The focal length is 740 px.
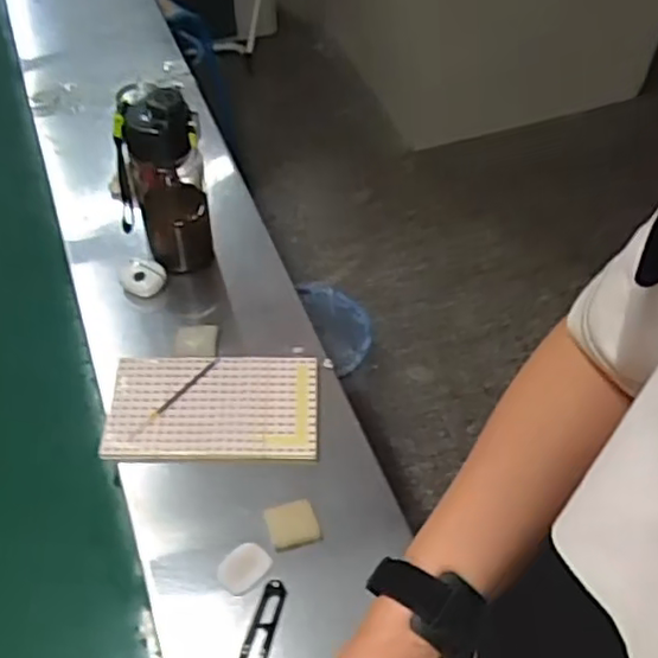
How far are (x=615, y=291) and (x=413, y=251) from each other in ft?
5.374

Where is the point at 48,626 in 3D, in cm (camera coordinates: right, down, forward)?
(-28.1, 29.8, 69.1)

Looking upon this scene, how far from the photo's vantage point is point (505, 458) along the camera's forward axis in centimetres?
38.4

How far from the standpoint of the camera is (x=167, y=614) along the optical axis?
62.1 cm

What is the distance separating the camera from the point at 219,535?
65.8cm

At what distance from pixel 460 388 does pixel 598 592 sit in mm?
1425

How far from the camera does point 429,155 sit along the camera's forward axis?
7.582ft

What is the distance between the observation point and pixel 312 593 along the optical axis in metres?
0.619

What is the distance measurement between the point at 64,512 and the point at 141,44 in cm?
81.5

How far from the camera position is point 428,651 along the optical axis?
1.141ft

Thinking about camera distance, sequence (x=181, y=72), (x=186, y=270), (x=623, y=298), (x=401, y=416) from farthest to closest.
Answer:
(x=401, y=416)
(x=181, y=72)
(x=186, y=270)
(x=623, y=298)

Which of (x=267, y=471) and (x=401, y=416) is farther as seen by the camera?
(x=401, y=416)

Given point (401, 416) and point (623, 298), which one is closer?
point (623, 298)

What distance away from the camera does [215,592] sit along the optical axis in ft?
2.039

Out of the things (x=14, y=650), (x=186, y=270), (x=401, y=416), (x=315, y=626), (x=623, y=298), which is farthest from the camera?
(x=401, y=416)

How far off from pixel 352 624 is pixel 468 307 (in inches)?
53.89

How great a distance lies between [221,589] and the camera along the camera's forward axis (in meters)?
0.622

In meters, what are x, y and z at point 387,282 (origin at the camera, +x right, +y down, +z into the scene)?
(0.145, -0.108, 1.935)

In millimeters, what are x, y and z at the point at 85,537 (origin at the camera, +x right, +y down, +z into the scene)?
(-246, 212, 713)

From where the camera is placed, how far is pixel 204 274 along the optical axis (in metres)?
0.877

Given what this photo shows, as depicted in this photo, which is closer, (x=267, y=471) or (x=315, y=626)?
(x=315, y=626)

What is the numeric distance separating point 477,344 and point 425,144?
2.607 ft

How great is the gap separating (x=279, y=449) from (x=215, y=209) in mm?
368
